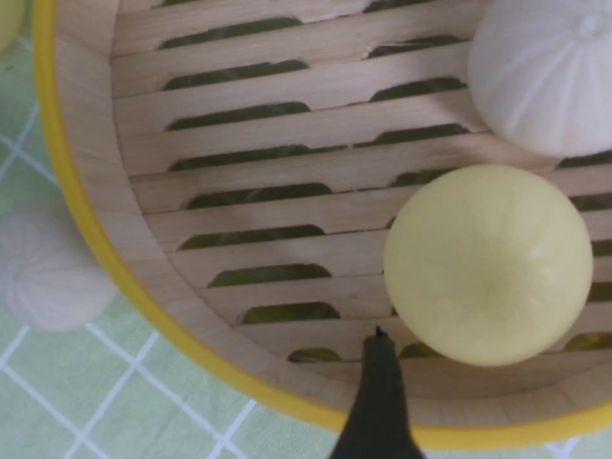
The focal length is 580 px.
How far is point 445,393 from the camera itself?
166 mm

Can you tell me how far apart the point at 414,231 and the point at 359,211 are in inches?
1.27

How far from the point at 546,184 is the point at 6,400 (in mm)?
235

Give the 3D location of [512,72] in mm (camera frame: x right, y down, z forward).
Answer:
(52, -39, 148)

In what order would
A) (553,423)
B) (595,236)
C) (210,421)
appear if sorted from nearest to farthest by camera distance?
(553,423) → (595,236) → (210,421)

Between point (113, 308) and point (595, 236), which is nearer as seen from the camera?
point (595, 236)

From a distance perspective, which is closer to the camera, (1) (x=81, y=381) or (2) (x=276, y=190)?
(2) (x=276, y=190)

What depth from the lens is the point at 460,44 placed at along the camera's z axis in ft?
0.59

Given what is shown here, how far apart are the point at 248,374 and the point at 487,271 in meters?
0.07

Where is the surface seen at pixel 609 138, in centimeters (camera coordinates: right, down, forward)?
(7.6, -2.3, 14.9)

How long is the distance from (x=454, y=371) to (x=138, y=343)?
0.13 meters

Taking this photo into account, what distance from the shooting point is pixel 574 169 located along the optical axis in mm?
174

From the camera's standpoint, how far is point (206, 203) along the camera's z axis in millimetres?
197

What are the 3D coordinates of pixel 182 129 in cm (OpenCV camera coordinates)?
(-4.2, -3.4, 19.8)

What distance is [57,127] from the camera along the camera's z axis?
0.17 metres

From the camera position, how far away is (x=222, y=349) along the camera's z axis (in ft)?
0.55

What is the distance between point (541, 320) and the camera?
0.477 feet

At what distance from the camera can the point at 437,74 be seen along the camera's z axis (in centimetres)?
18.0

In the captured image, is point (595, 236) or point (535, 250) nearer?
point (535, 250)

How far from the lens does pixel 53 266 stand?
0.21m

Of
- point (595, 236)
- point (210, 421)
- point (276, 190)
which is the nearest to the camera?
point (595, 236)

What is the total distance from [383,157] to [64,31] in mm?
104

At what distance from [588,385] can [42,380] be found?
0.21 metres
